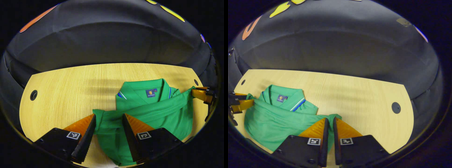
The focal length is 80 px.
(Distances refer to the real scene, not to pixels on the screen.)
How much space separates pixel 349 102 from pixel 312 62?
0.676ft

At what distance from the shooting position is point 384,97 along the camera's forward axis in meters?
0.238

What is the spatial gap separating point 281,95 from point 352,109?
0.233 meters

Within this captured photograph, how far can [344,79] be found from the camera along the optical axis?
0.927 ft

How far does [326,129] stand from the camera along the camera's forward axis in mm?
91

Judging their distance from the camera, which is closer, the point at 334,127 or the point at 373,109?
the point at 334,127

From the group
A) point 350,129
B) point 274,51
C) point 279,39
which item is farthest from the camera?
point 274,51

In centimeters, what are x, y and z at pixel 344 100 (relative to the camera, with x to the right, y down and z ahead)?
(1.4, 5.4, 21.8)

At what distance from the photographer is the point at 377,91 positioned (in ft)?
0.841

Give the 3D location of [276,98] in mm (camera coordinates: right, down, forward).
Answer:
(-211, 56, 177)

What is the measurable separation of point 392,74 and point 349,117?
0.276 meters

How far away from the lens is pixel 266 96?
161mm

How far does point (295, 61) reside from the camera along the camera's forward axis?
251 mm

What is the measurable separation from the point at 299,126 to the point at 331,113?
0.093m

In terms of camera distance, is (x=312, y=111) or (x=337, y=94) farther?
(x=337, y=94)

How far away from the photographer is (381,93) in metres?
0.253

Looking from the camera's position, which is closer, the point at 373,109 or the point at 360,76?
the point at 373,109

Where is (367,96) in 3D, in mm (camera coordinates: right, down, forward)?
(93, 46, 236)

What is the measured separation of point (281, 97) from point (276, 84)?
0.086 meters

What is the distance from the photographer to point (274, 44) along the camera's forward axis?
163 mm

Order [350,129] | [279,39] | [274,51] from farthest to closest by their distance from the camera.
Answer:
1. [274,51]
2. [279,39]
3. [350,129]

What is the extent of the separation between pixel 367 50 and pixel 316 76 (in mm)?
211

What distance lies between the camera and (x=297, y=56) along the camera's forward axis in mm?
231
